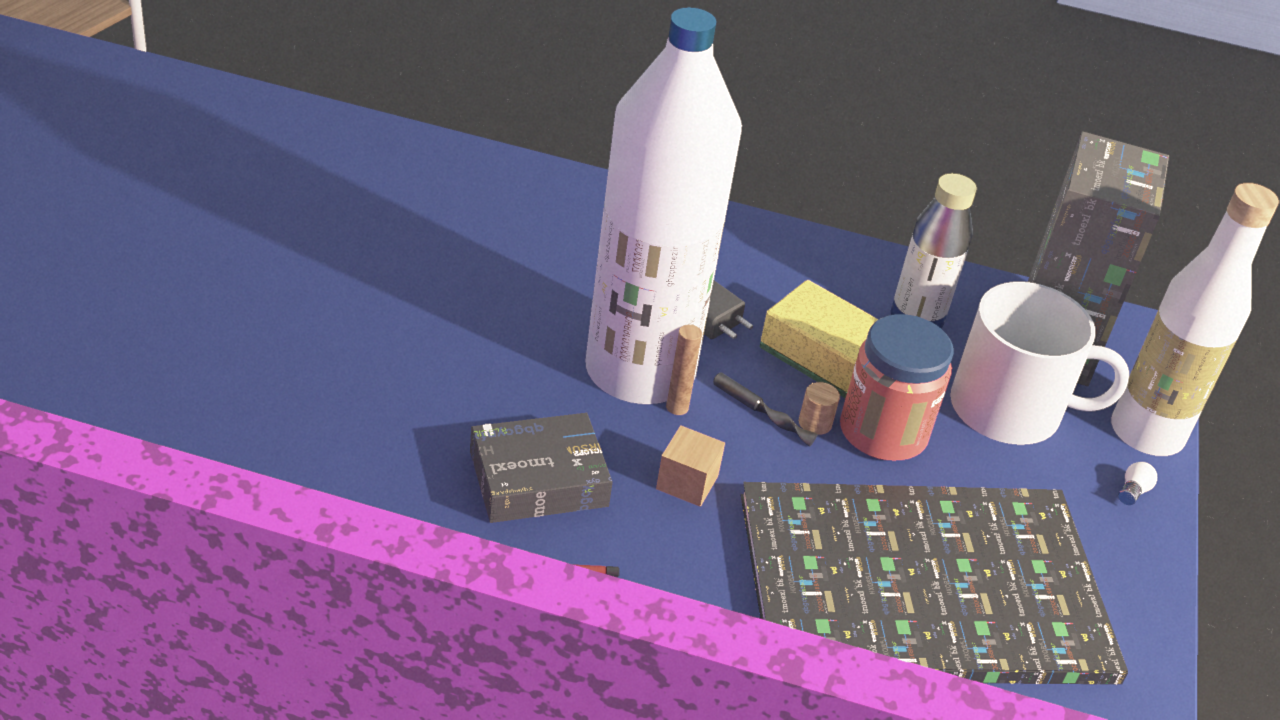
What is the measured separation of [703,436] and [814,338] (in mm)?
147

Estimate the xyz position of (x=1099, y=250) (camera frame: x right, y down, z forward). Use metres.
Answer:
(0.352, -0.084, 1.200)

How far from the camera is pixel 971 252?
255.6 centimetres

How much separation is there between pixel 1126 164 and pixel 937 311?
0.190 metres

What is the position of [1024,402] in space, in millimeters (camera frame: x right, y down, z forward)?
(293, 32, 1193)

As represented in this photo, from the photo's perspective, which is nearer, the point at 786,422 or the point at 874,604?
the point at 874,604

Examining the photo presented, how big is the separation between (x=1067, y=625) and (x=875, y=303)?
1.176 ft

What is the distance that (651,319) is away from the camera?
1.151m

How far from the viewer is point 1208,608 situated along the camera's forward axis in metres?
2.040

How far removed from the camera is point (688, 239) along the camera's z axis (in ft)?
3.625

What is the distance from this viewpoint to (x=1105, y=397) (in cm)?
121.9

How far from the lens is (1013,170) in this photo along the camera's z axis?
2748 mm

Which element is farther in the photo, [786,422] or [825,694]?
[786,422]

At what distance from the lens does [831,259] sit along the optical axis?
1371 millimetres

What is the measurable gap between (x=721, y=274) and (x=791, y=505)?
0.278 metres

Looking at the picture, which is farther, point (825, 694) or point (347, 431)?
point (347, 431)

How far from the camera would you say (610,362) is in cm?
119.2
